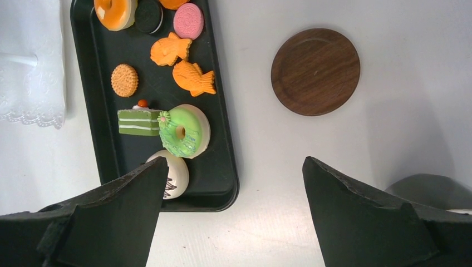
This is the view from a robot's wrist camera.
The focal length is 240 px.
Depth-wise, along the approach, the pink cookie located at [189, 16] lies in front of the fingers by 8.8 in.
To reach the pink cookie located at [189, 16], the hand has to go left.
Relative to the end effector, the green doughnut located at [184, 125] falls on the left.
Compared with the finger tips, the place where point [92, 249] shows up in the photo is lower.
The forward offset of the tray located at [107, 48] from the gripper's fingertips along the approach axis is 10.3 in.
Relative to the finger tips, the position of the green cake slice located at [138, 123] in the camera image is higher.
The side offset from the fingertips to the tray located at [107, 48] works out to 8.1 in to the left.
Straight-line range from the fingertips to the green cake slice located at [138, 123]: 8.8 in.
